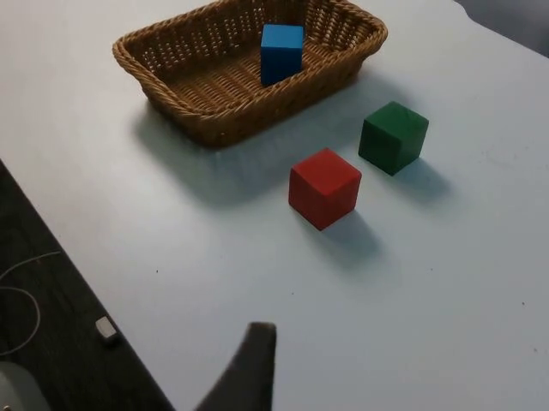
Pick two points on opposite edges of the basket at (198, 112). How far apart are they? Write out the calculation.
Actual span ≈ 29.7 cm
Edge pixels: (150, 100), (372, 15)
Apparent span = √((372 − 150)² + (100 − 15)²) = 238 px
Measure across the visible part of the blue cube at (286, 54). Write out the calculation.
Actual span ≈ 4.9 cm
Edge pixels: (261, 54), (302, 54)
Apparent span = 302 − 261 = 41 px
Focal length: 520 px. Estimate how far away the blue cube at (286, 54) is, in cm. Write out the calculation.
Distance from the camera = focal length × actual span / apparent span = 520 × 4.9 / 41 = 62.1 cm
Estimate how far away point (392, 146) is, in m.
0.544
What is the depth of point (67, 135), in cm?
59.5
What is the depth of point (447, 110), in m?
0.647
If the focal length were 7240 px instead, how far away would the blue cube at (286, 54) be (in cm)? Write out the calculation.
Distance from the camera = focal length × actual span / apparent span = 7240 × 4.9 / 41 = 865.3 cm
